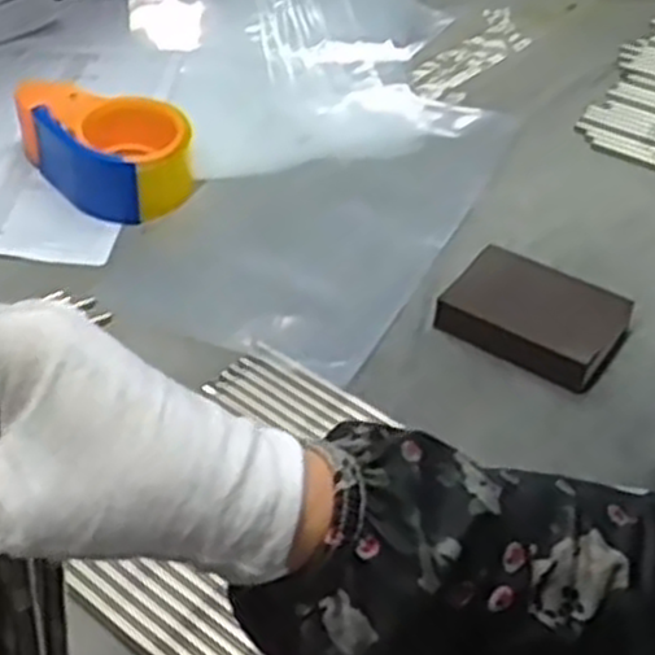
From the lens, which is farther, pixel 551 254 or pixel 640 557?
pixel 551 254

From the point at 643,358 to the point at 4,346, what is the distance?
0.476 metres

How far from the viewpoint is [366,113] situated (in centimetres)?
80.6

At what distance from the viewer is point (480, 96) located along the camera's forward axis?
33.03 inches

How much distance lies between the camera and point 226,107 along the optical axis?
822 mm

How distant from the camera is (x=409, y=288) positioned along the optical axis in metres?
0.639

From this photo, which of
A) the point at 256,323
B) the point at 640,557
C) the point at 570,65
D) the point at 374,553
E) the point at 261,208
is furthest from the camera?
the point at 570,65

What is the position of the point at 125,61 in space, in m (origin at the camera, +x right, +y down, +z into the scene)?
(-0.187, -0.246, 0.865)

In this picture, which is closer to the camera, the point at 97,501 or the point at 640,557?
the point at 97,501

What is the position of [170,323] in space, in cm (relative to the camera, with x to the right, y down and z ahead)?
(-10.2, -0.3, 61.6)

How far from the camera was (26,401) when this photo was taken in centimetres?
23.8

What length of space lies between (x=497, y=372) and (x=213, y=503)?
0.373 meters

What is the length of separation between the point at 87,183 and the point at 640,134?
1.460 ft

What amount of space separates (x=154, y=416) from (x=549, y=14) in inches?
33.51

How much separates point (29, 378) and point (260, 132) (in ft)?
1.901

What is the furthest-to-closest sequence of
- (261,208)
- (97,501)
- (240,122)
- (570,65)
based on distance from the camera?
(570,65) → (240,122) → (261,208) → (97,501)

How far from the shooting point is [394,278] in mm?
642

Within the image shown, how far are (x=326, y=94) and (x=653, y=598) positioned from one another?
602 mm

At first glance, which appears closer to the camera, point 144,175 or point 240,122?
point 144,175

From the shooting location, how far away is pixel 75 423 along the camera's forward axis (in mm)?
238

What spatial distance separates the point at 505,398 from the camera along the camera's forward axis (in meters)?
0.583

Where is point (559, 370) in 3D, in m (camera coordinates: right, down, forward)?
(0.135, 0.024, 0.589)

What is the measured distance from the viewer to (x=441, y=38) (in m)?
0.920
